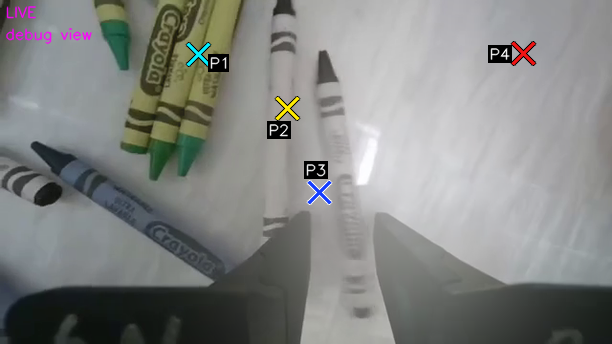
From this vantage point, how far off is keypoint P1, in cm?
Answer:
Keypoint P1 lies at roughly 9.8 centimeters from the camera.
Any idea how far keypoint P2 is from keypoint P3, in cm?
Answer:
A straight line from keypoint P2 to keypoint P3 would be 3.1 centimeters long.
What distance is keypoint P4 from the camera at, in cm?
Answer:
The camera is separated from keypoint P4 by 11.6 centimeters.
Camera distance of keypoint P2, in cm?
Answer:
Keypoint P2 has a depth from the camera of 10.7 centimeters.
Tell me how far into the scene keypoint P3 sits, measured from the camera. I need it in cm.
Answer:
The scene depth at keypoint P3 is 11.0 centimeters.
